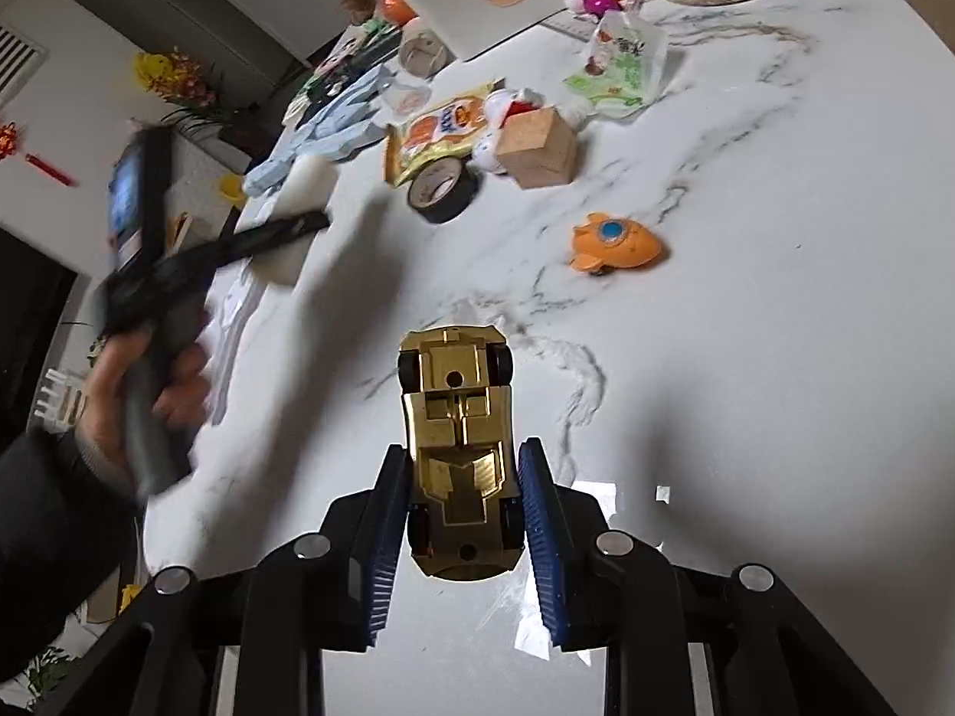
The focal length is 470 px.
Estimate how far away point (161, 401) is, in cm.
22.2
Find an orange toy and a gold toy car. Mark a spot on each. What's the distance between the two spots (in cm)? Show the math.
Orange toy: pixel (618, 244), depth ≈ 20.4 cm
Gold toy car: pixel (461, 448), depth ≈ 10.5 cm
Gap in the image plane ≈ 9.9 cm
Depth gap = 20.4 - 10.5 = 9.9 cm
Total distance = √(gap in the image plane² + depth gap²) = √(9.9² + 9.9²) = 14.0 cm
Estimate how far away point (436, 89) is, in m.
0.411
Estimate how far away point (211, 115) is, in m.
2.396
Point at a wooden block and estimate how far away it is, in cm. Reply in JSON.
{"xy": [541, 145], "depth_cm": 23.9}
